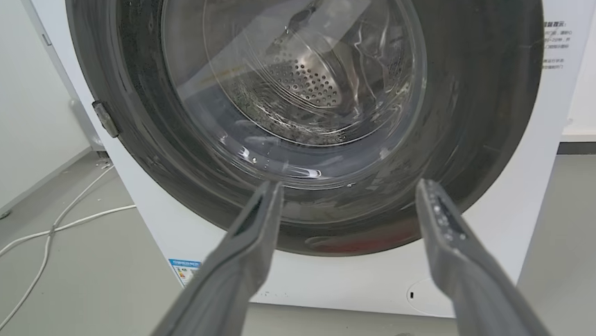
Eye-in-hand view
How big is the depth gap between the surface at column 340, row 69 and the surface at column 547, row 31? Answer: approx. 5 in
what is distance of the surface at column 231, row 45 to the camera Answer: approx. 17 in
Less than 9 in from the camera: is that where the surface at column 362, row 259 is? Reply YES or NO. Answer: NO
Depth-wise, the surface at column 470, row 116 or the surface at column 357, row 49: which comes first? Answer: the surface at column 470, row 116
